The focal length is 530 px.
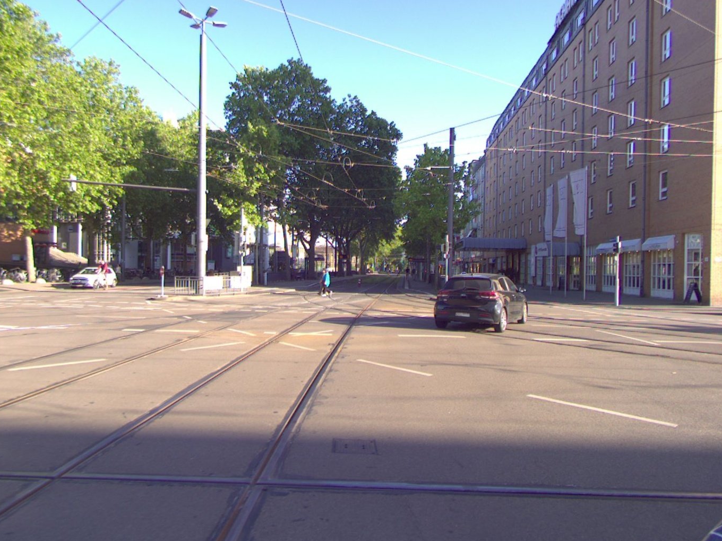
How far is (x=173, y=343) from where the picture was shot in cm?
920

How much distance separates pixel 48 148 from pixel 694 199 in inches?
1543

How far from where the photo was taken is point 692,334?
1298 cm

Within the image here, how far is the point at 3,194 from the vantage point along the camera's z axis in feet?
125

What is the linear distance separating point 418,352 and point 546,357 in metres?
2.09

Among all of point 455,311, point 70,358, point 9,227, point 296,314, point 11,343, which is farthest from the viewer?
point 9,227

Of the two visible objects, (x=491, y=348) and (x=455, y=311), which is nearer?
(x=491, y=348)

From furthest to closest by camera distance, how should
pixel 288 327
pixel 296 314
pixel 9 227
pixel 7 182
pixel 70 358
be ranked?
1. pixel 9 227
2. pixel 7 182
3. pixel 296 314
4. pixel 288 327
5. pixel 70 358

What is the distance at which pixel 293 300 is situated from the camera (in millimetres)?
22271

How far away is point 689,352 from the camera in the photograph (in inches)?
408

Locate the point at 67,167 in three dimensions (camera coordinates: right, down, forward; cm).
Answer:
(-2013, -680, 3420)

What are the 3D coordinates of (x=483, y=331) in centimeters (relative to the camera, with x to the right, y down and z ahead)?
(280, 136, 1259)

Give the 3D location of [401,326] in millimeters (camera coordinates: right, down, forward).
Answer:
(956, 1323, 13041)

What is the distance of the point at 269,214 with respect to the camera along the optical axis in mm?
38519

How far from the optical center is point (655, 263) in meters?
35.9

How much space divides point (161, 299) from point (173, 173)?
38.5 meters

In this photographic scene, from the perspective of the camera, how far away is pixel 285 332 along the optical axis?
1132 cm

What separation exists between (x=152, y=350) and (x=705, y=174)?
31.5 m

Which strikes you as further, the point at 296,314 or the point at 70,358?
the point at 296,314

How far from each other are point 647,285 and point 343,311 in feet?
88.4

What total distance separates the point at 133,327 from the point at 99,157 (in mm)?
33365

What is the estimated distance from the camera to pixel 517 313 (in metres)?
14.9
